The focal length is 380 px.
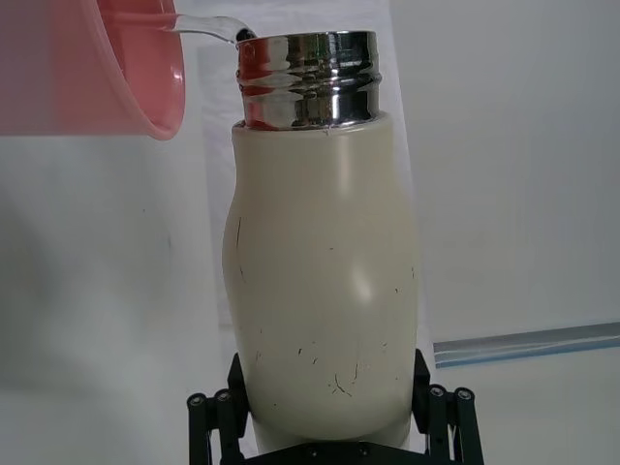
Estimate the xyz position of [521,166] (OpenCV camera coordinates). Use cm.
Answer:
(37.7, -13.2, 68.7)

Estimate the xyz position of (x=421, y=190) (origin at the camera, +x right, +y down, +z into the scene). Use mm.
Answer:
(195, -87, 686)

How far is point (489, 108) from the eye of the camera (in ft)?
2.162

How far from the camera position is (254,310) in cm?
11.9

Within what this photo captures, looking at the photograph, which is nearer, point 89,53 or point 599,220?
point 89,53

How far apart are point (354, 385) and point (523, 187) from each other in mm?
696

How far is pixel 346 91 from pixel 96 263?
0.605ft

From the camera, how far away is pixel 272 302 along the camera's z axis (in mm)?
115

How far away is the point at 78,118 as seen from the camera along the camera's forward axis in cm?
9.2

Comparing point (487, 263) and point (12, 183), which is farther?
point (487, 263)

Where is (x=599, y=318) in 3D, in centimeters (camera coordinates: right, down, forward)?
(56.7, 15.8, 75.0)

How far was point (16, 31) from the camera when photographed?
0.254 feet

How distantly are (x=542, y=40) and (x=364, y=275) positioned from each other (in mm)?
739

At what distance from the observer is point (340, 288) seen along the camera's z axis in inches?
4.37

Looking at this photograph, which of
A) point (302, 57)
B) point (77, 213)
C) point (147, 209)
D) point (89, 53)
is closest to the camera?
point (89, 53)

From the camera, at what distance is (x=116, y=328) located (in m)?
0.232

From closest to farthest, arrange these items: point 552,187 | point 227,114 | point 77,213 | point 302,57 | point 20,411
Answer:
point 302,57 → point 20,411 → point 77,213 → point 227,114 → point 552,187

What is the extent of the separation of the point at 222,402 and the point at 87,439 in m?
0.101

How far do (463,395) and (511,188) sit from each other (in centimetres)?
64.8

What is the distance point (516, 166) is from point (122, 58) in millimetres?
712

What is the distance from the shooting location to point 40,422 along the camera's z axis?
0.160 metres

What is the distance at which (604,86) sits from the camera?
66.7cm

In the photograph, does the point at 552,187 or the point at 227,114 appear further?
the point at 552,187
